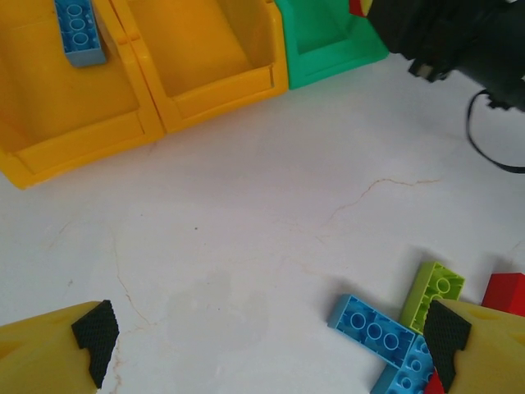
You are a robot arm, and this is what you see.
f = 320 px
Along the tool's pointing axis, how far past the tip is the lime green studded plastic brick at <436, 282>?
15.3 cm
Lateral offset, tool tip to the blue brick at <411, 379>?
11.7 cm right
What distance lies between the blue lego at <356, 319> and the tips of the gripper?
20.3 cm
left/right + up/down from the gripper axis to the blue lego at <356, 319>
7.6 cm right and 13.7 cm down
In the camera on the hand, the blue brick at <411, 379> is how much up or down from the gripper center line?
17.2 cm down
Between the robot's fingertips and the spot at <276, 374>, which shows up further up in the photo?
the robot's fingertips
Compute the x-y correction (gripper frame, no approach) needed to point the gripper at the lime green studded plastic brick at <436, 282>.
15.1 cm right and 11.9 cm down
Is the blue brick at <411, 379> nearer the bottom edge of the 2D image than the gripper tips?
yes
